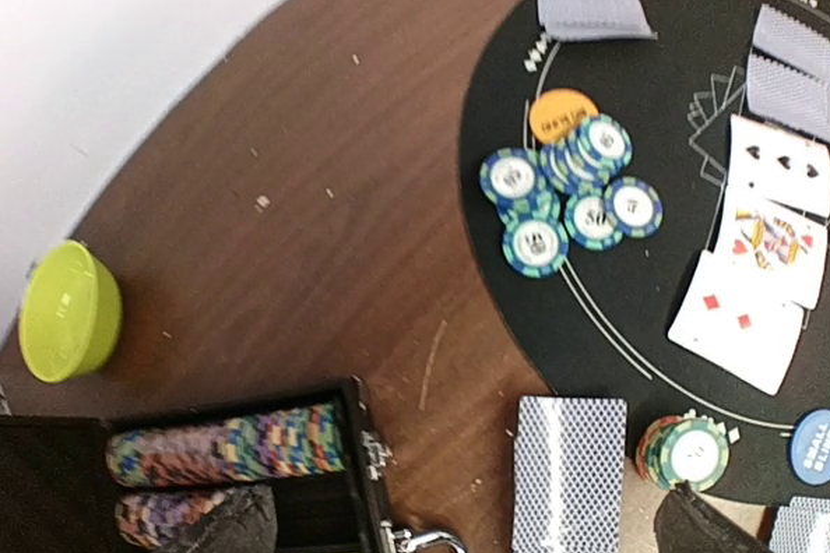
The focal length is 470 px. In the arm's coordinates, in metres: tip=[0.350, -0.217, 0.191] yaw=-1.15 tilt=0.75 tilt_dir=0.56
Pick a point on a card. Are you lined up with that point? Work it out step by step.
Card: pixel (734, 323)
Where the gripper would land if lowered straight down: (509, 458)
Gap right in the picture ~ 0.142 m
Gap up in the picture ~ 0.071 m
Picture right, in the arm's axes = (cos(yaw), sin(yaw)) = (cos(-1.15), sin(-1.15)) = (0.408, -0.913)
Picture up, in the arm's axes = (-sin(yaw), cos(yaw)) = (0.913, 0.408)
Move = gap right * picture right + gap up * picture up = 0.142 * (0.408, -0.913) + 0.071 * (0.913, 0.408) = (0.123, -0.101) m
Target = tip + move = (0.350, -0.217) + (0.123, -0.101) = (0.473, -0.318) m
Length of the move = sqrt(0.123**2 + (-0.101)**2) = 0.159 m
Lined up (within 0.02 m)? 0.159 >= 0.02, so no
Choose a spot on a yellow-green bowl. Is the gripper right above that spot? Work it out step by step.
Yellow-green bowl: pixel (70, 321)
Where the gripper would land if lowered straight down: (509, 458)
Gap right in the picture ~ -0.367 m
Gap up in the picture ~ 0.082 m
Picture right, in the arm's axes = (cos(yaw), sin(yaw)) = (cos(-1.15), sin(-1.15)) = (0.408, -0.913)
Picture up, in the arm's axes = (-sin(yaw), cos(yaw)) = (0.913, 0.408)
Move = gap right * picture right + gap up * picture up = -0.367 * (0.408, -0.913) + 0.082 * (0.913, 0.408) = (-0.075, 0.369) m
Target = tip + move = (0.350, -0.217) + (-0.075, 0.369) = (0.275, 0.152) m
Length of the move = sqrt((-0.075)**2 + 0.369**2) = 0.377 m
Lined up (within 0.02 m)? 0.377 >= 0.02, so no
